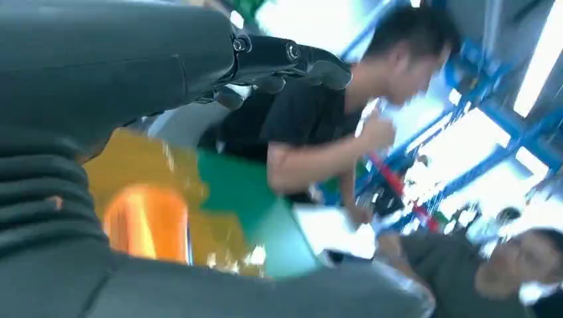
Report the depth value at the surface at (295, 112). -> 32.0 inches.
